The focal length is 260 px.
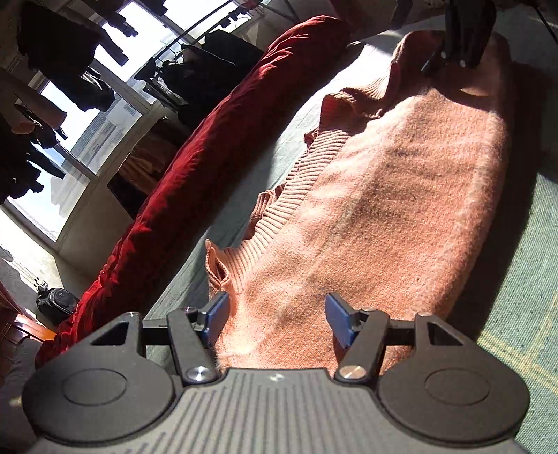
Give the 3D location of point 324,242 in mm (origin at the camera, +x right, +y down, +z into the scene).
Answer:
(41, 6, 218)

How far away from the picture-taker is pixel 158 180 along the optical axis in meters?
1.550

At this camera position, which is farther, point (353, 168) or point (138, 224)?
point (138, 224)

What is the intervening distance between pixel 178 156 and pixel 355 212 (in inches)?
32.66

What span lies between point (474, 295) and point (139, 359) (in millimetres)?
165

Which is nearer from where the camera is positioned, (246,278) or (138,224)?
(246,278)

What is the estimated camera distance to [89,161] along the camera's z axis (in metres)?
1.849

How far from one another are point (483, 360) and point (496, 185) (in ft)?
0.460

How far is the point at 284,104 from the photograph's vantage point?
683 millimetres

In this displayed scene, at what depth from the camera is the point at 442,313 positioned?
0.126 m

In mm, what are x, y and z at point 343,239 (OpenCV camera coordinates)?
(54, 2, 206)

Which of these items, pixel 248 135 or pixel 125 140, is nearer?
pixel 248 135

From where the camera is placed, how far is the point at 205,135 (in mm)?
704

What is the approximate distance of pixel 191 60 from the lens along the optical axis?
4.215 feet

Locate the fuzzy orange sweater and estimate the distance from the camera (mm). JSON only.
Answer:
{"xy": [384, 195], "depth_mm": 195}

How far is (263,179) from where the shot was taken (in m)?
0.484

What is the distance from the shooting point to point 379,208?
0.193 m

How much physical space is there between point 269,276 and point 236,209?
0.274 metres
